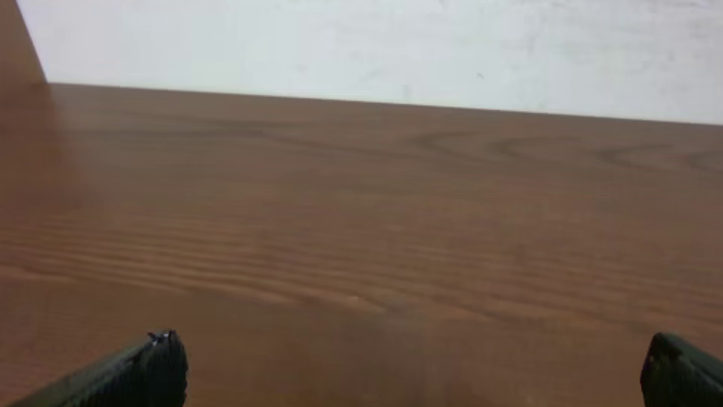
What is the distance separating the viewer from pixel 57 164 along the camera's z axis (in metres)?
0.506

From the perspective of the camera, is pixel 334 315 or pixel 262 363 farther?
pixel 334 315

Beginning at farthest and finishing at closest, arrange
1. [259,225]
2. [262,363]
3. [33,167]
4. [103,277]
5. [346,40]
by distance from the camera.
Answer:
[346,40] → [33,167] → [259,225] → [103,277] → [262,363]

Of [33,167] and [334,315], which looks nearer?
[334,315]

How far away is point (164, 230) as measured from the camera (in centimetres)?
40.6

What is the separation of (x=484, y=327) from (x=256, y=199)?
233 millimetres

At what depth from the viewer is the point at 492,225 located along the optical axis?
399 millimetres

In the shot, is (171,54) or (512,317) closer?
(512,317)

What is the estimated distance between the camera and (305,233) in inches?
15.65

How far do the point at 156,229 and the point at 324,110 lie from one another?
0.262m

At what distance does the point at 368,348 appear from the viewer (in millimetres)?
300

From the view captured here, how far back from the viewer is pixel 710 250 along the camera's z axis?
36.1 cm

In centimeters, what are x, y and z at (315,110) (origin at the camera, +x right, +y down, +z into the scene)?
(-5.5, -11.4, 59.9)

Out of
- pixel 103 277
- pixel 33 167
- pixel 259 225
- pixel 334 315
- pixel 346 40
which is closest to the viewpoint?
pixel 334 315

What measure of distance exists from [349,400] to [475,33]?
1.437 feet

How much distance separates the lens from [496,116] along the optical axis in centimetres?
57.8

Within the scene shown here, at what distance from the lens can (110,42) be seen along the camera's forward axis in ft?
2.116

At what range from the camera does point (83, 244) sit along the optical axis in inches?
15.61

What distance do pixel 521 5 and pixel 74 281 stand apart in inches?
19.66

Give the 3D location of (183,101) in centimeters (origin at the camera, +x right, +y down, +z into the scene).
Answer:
(-22.4, -13.0, 63.2)

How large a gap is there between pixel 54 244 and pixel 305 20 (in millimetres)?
355

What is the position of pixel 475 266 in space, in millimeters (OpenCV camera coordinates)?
(86, 47, 357)

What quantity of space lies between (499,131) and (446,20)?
14.4 cm
